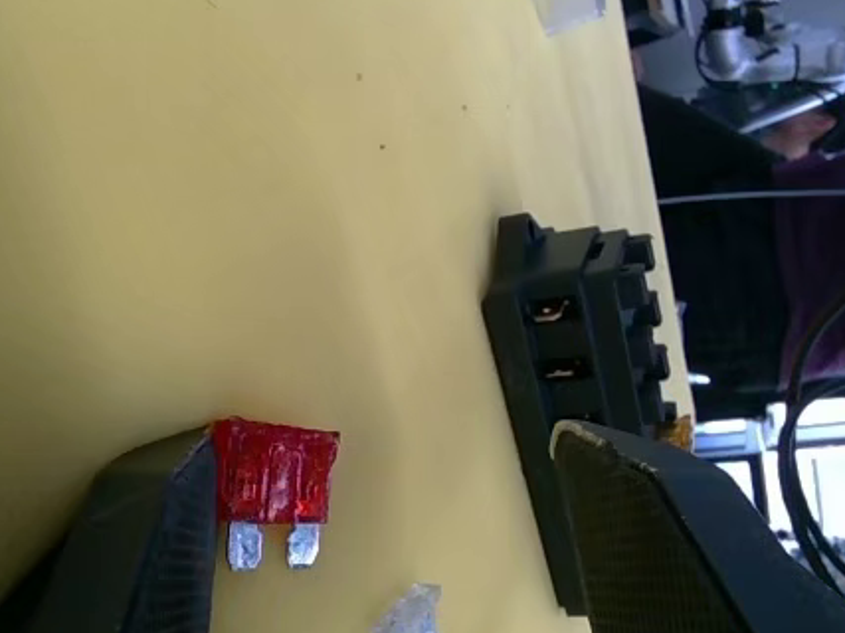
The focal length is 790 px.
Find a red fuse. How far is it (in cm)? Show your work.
Pixel: (276, 475)
Edges: (256, 567), (277, 426)
Size in pixels = √((277 − 256)² + (567 − 426)²) = 143 px
True size ≈ 1.7 cm
Depth = focal length × true size ÷ size in pixels = 790 × 1.7 ÷ 143 = 9.4 cm
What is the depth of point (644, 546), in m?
0.073
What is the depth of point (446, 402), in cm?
15.0
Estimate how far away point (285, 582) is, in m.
0.099
